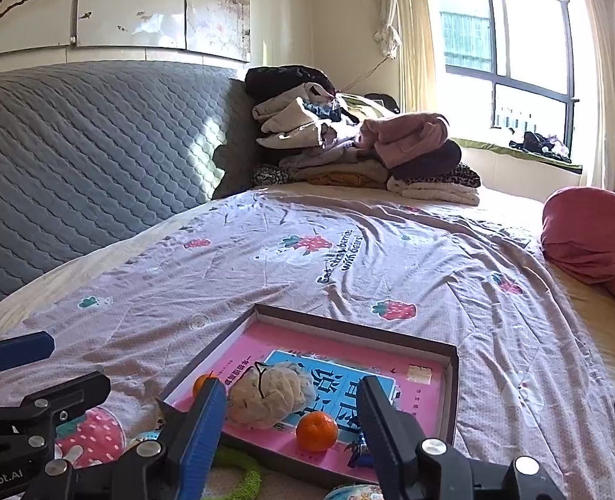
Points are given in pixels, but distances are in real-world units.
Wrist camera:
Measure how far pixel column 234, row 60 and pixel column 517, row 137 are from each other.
approx. 249.2 centimetres
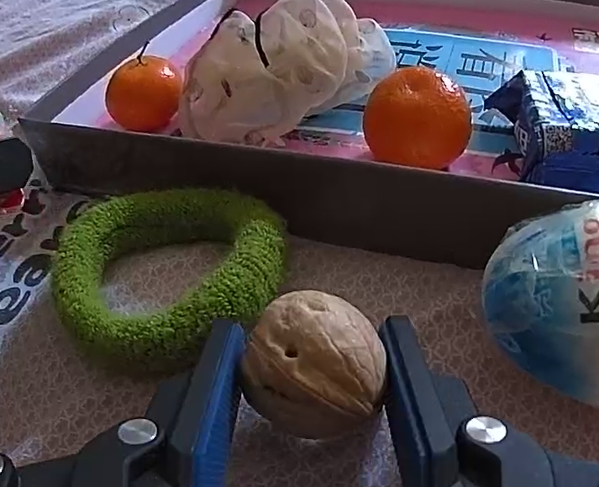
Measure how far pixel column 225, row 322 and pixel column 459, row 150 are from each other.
approx. 10.8 centimetres
